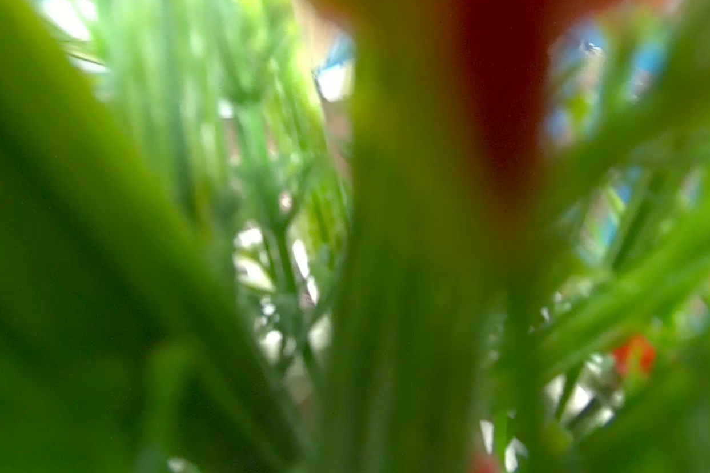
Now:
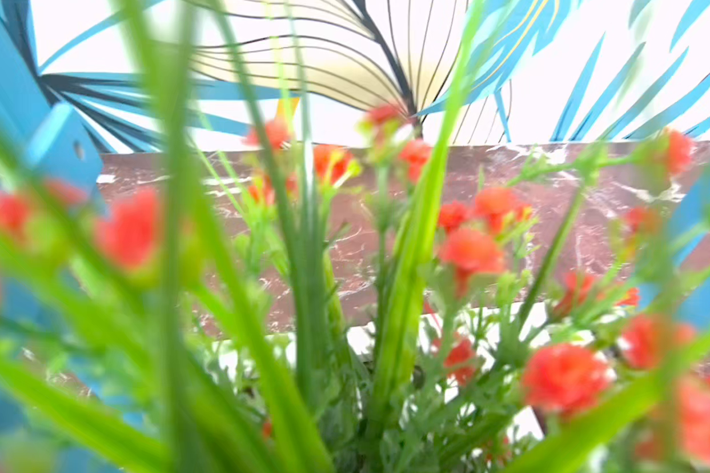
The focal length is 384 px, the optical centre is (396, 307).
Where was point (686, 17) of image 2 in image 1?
out of view
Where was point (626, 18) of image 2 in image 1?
out of view
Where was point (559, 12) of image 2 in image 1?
out of view
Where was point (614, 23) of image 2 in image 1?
out of view
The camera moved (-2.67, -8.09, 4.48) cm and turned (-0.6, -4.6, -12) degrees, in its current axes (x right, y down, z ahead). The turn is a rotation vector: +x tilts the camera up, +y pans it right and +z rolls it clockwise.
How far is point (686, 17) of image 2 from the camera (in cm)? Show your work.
Same point in image 1: out of view, so can't triangulate
Depth ≈ 40.8 cm
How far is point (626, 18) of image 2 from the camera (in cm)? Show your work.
Same point in image 1: out of view, so can't triangulate
Depth ≈ 39.8 cm
